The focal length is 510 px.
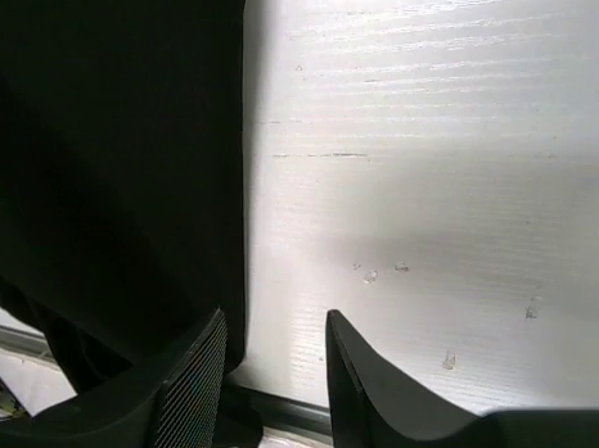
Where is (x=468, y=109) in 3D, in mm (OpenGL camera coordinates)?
(53, 36, -161)

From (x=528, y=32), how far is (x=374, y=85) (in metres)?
0.047

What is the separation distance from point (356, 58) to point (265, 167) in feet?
0.196

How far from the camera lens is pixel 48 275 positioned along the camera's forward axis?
0.262 meters

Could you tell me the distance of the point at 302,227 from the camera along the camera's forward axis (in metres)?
0.217

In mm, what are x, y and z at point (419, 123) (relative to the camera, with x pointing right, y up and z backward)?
(40, 33, -170)

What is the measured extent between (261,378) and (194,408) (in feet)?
0.664

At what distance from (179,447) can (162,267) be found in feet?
0.560

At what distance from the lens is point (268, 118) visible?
0.637ft

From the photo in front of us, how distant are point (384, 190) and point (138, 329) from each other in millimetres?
161

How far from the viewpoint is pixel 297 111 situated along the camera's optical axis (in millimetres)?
187

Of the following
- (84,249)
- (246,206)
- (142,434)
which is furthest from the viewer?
(84,249)

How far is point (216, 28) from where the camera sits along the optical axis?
17.5 cm

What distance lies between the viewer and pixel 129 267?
0.841 feet

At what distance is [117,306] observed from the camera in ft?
0.872

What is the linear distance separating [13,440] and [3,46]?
0.721 feet

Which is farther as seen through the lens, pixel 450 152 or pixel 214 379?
pixel 450 152

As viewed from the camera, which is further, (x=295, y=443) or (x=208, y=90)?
(x=295, y=443)

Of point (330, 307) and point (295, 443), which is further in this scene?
point (295, 443)

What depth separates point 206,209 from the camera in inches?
8.72

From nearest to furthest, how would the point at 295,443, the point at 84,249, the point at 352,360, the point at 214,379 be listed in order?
the point at 352,360, the point at 214,379, the point at 84,249, the point at 295,443

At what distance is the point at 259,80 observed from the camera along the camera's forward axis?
0.187 metres

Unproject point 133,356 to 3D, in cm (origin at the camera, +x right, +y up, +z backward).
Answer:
(-9.3, -7.4, -27.6)
